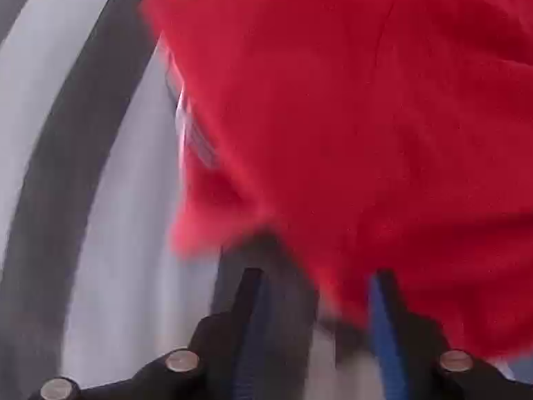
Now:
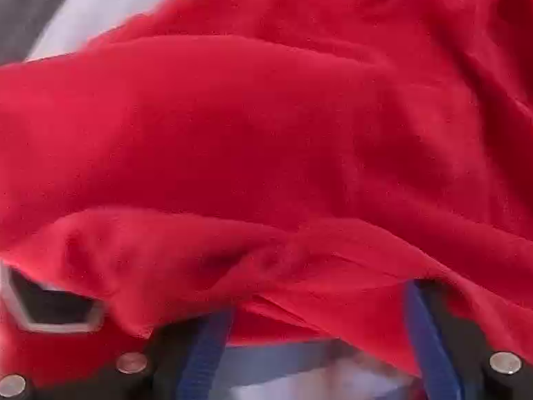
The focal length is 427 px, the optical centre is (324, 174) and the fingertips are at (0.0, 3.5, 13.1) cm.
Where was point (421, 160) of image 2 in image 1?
[496, 24]
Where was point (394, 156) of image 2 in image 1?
[472, 27]
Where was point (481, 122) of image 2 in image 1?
out of view
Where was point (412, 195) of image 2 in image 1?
[494, 55]
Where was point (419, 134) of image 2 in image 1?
[489, 2]
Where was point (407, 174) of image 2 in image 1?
[486, 40]
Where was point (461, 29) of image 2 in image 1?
out of view
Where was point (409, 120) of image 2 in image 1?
out of view
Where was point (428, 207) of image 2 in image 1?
[509, 62]
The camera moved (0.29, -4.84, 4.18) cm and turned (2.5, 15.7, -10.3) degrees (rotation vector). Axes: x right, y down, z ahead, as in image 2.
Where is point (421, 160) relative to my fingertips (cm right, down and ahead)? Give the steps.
Same point in image 1: (496, 24)
Lens distortion: too large to triangulate
Estimated depth ≈ 16.2 cm
Right of the camera = (x − centre x) × depth / focal length = (421 − 324) × 16.2 / 427 = 3.7 cm
Down from the camera = (y − centre y) × depth / focal length = (160 − 174) × 16.2 / 427 = -0.5 cm
From the fingertips = (right, down, depth) − fingertips = (3.7, -0.5, 16.2) − (0.0, 3.5, 13.1) = (3.7, -4.0, 3.1) cm
Is that point where the fingertips would close? no
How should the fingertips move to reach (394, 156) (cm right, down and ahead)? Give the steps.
Same point in image 1: (472, 27)
Lens distortion: too large to triangulate
Estimated depth ≈ 15.8 cm
Right of the camera = (x − centre x) × depth / focal length = (394 − 324) × 15.8 / 427 = 2.6 cm
Down from the camera = (y − centre y) × depth / focal length = (156 − 174) × 15.8 / 427 = -0.7 cm
From the fingertips = (right, down, depth) − fingertips = (2.6, -0.7, 15.8) − (0.0, 3.5, 13.1) = (2.6, -4.2, 2.7) cm
Is that point where the fingertips would close? no
